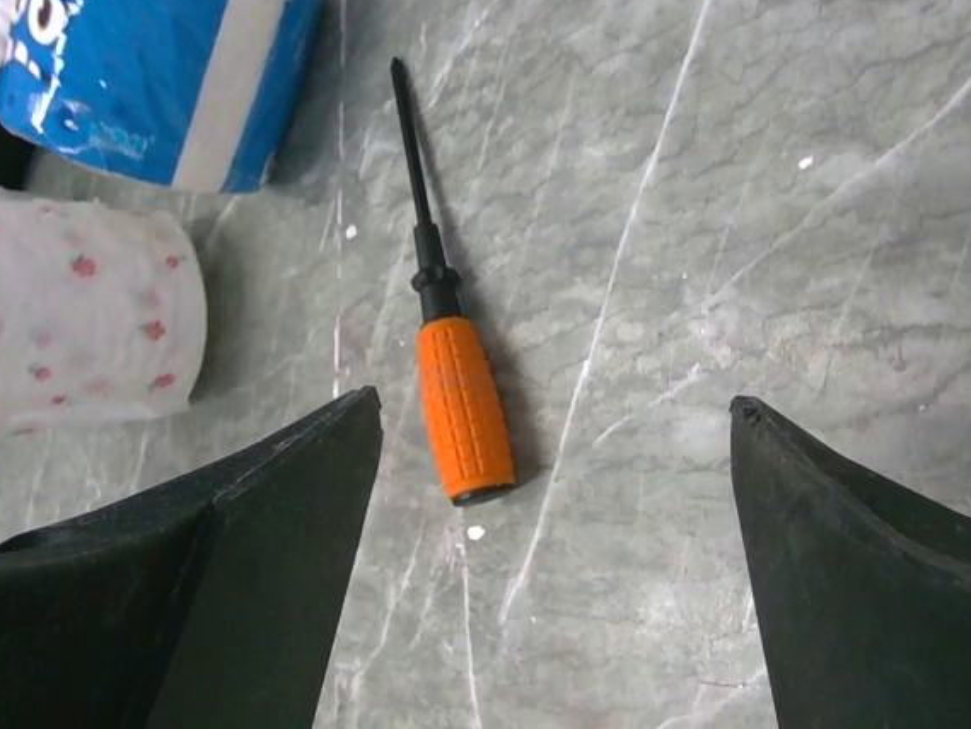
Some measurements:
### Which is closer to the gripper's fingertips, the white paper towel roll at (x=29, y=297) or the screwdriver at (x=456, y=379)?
The screwdriver.

